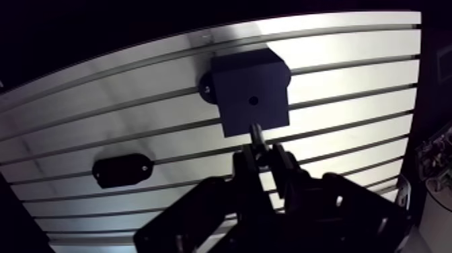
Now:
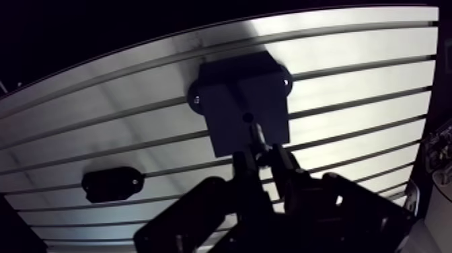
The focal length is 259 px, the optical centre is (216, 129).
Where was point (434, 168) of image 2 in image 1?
[427, 176]
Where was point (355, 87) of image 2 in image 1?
[347, 82]
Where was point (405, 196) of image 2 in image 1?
[397, 190]
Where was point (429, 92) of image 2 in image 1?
[415, 89]
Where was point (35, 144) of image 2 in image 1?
[48, 131]
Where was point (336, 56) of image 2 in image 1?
[330, 54]
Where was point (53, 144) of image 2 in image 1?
[67, 131]
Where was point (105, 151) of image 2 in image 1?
[117, 139]
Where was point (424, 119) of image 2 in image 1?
[411, 114]
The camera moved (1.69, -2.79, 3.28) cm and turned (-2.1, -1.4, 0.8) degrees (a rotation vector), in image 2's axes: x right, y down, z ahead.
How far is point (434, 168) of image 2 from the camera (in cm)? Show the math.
Match in image 1: (427, 176)
Lens distortion: too large to triangulate
Estimated depth: about 142.6 cm
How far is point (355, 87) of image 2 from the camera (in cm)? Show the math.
Match in image 1: (347, 82)
Lens distortion: too large to triangulate
Estimated depth: about 28.8 cm
